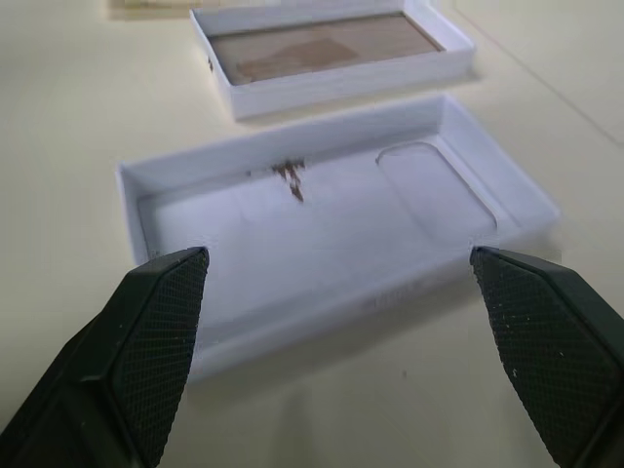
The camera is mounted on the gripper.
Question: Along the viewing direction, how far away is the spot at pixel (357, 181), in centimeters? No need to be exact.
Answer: 21 cm

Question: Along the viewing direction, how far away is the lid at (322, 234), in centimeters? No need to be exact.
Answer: 19 cm

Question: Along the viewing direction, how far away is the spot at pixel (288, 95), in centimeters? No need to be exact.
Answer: 24 cm

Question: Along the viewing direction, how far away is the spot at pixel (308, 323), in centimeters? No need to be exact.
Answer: 15 cm

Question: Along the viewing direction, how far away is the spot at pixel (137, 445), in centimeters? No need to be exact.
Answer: 6 cm

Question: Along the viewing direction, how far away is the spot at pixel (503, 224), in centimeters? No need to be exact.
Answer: 20 cm

